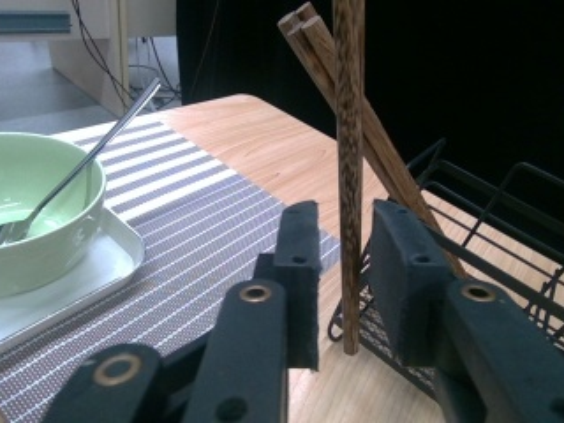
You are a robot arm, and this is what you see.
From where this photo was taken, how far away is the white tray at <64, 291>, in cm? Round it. 26
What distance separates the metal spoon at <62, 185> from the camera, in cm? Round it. 27
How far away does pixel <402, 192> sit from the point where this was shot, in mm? 176
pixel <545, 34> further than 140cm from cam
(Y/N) N.
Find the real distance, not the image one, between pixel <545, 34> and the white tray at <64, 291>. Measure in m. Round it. 0.82
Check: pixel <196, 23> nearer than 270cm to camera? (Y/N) Y.
